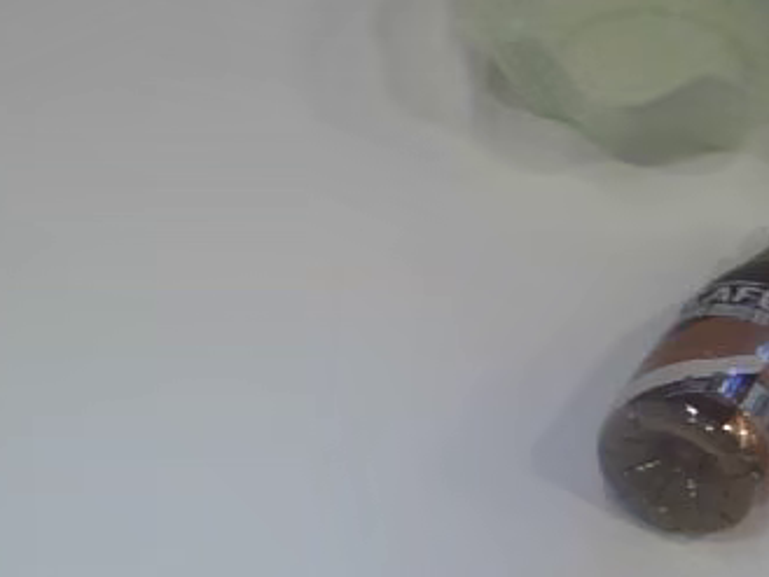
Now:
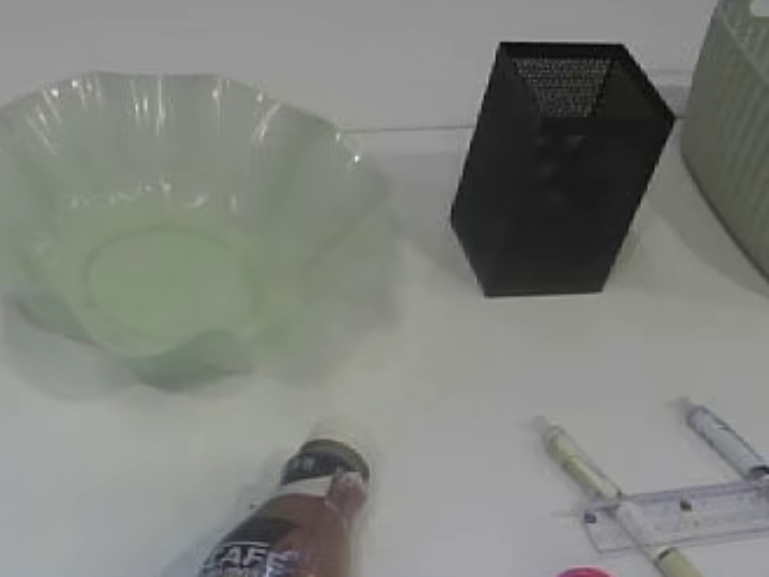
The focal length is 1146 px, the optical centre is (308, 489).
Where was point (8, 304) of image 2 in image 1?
[481, 82]
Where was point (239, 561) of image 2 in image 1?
[728, 299]
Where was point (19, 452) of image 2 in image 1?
[486, 215]
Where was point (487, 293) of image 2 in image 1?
out of view
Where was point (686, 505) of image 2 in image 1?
out of view
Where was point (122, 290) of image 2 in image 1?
[599, 70]
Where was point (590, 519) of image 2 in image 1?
out of view
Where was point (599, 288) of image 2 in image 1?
out of view
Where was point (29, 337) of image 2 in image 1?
[500, 112]
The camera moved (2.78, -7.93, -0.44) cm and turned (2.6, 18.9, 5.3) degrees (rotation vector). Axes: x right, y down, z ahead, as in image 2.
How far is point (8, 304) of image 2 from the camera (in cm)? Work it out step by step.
Same point in image 1: (481, 82)
Lens distortion: small
With the camera's turn undone = (481, 82) rotated by (-2.6, -18.9, -5.3) degrees = (64, 140)
Parallax in y = 140 − 304 = -164 px
Pixels from centre = 140 − 489 = -349 px
Depth = (focal length × move down − pixels from centre × move ahead) ÷ parallax = (1146 × (-7.93) − (-349) × (-0.44)) ÷ (-164) = (-9087.78 − 153.56) ÷ (-164) = -9241.34 ÷ (-164) = 56.3 cm
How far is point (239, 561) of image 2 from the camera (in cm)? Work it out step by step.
Same point in image 1: (728, 299)
Lens distortion: small
With the camera's turn undone = (728, 299) rotated by (-2.6, -18.9, -5.3) degrees = (316, 343)
Parallax in y = 343 − 561 = -218 px
Pixels from centre = 343 − 489 = -146 px
Depth = (focal length × move down − pixels from centre × move ahead) ÷ parallax = (1146 × (-7.93) − (-146) × (-0.44)) ÷ (-218) = (-9087.78 − 64.24) ÷ (-218) = -9152.02 ÷ (-218) = 42.0 cm
